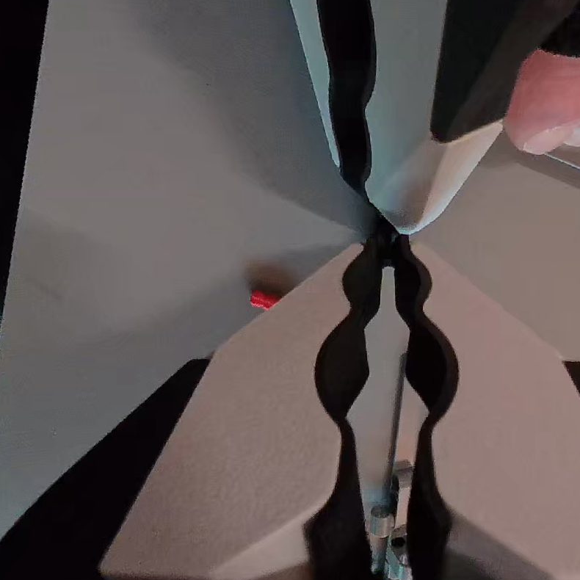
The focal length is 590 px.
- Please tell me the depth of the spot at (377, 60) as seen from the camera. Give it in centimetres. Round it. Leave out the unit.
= 11
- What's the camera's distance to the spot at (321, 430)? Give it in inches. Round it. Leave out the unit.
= 3
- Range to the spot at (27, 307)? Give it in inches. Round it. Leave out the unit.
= 7
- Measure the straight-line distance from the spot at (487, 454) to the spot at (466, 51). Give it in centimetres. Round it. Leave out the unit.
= 5
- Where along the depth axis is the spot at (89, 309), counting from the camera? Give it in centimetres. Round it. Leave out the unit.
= 19
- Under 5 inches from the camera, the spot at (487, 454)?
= yes
